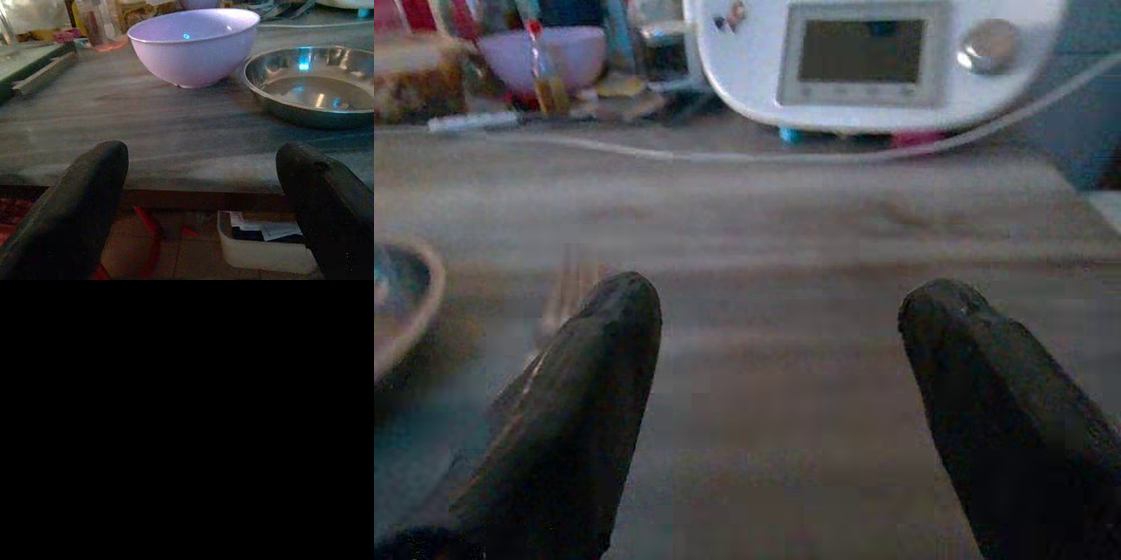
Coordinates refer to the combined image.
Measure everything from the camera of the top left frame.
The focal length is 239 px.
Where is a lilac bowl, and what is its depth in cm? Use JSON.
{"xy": [193, 44], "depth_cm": 19.9}
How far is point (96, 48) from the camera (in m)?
0.431
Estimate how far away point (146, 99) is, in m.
0.258
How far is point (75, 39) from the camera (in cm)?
44.8
